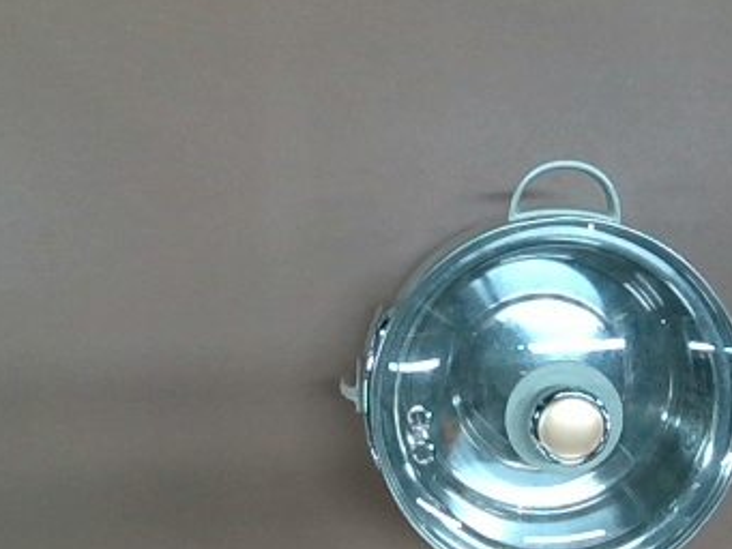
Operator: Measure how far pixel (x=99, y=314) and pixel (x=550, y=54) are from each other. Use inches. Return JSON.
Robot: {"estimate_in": 16.0}
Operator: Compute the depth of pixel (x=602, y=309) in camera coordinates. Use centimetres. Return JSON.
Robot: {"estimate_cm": 59.5}
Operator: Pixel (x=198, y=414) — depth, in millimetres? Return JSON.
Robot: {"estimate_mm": 672}
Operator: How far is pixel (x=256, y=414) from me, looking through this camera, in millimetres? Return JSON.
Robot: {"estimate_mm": 667}
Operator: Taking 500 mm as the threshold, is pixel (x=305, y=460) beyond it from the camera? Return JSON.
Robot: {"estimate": true}
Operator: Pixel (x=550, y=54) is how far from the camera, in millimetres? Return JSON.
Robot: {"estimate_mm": 637}
